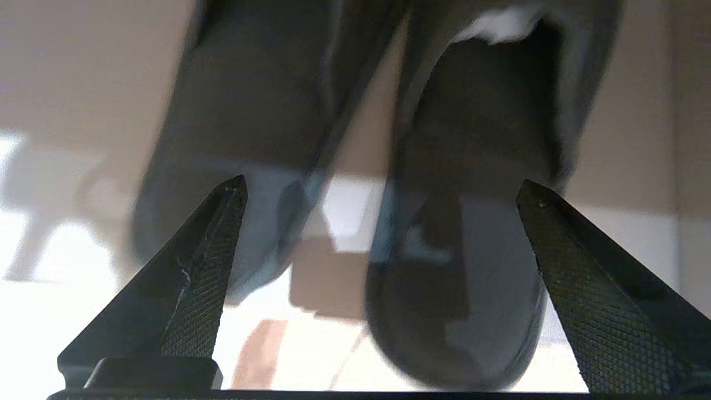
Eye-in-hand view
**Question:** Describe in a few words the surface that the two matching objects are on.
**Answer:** A pale, smooth surface with shadows

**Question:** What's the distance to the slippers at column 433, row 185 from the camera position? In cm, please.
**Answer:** 18cm

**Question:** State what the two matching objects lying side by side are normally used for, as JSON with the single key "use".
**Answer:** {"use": "wearing on the feet"}

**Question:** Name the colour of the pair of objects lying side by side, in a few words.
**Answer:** Dark grey or black

